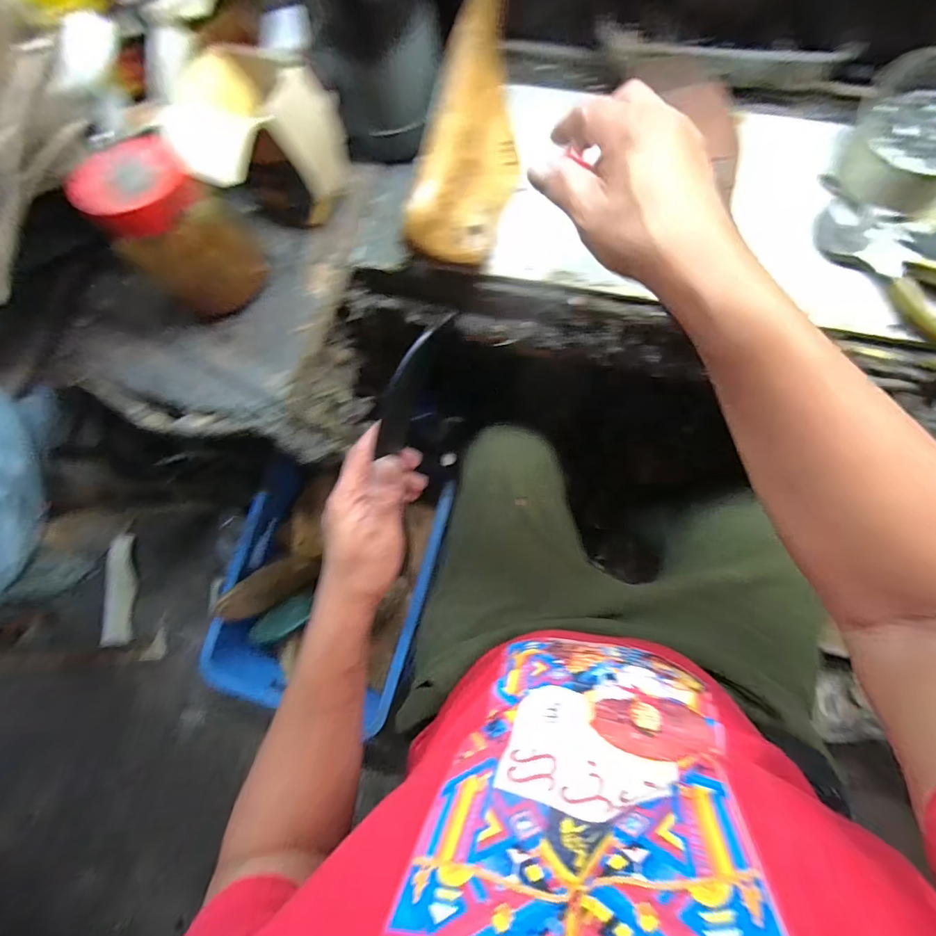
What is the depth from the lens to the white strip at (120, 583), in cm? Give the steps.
Opposite edges: (123, 533), (116, 647)
Real span across the view ≈ 29.7 cm
Span in the image = sqrt((123 - 116)^2 + (647 - 533)^2) = 114 px
Focal length ≈ 420 px
Depth = focal length * real span / span in the image = 420 * 29.7 / 114 = 109.4 cm
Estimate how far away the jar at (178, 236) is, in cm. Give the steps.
Opposite edges: (93, 151), (243, 308)
Real span across the view ≈ 17.1 cm
Span in the image = sqrt((243 - 93)^2 + (308 - 151)^2) = 217 px
Depth = focal length * real span / span in the image = 420 * 17.1 / 217 = 33.1 cm
